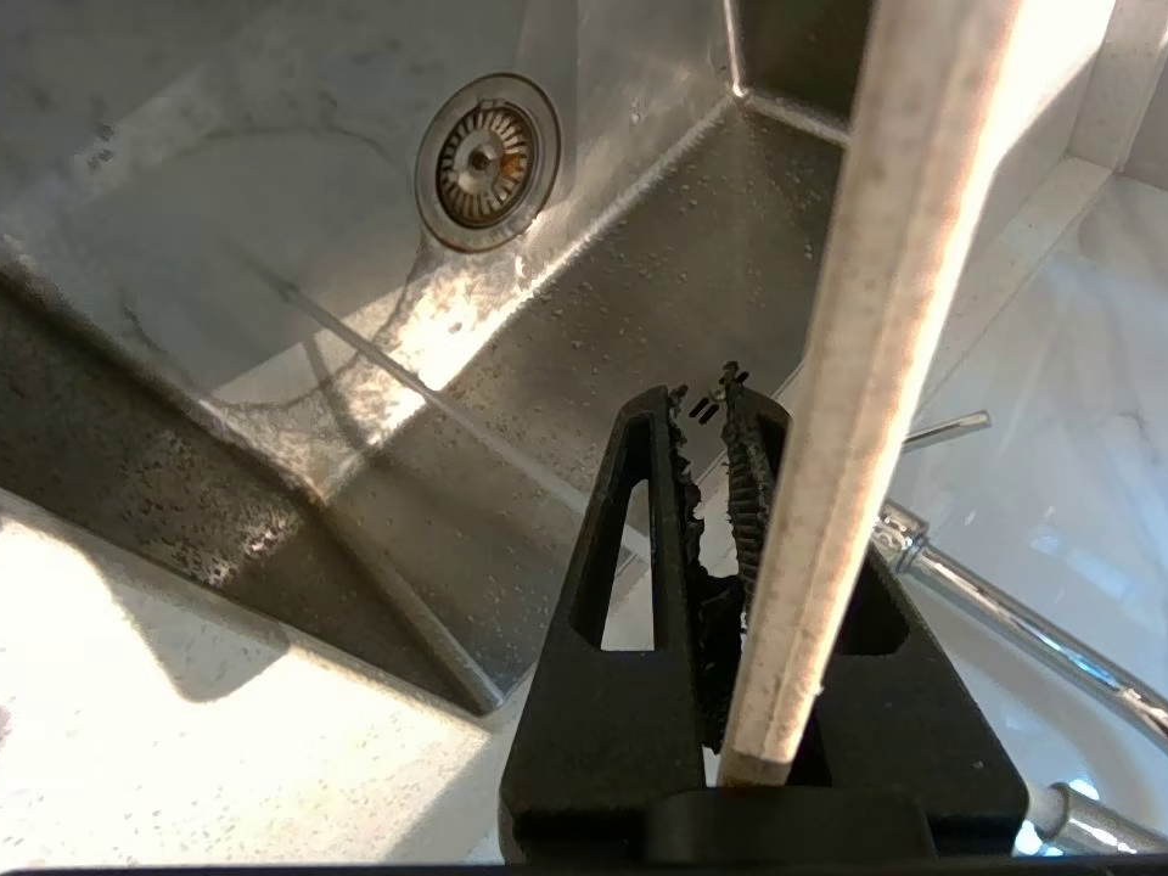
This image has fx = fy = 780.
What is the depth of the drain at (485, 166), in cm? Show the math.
Real span ≈ 11.7 cm
Edge pixels: (462, 250), (512, 75)
Span in the image = sqrt((512 - 462)^2 + (250 - 75)^2) = 182 px
Distance = focal length * real span / span in the image = 780 * 11.7 / 182 = 50.1 cm
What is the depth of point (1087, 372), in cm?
59.4
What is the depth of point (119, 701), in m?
0.233
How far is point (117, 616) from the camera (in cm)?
21.8
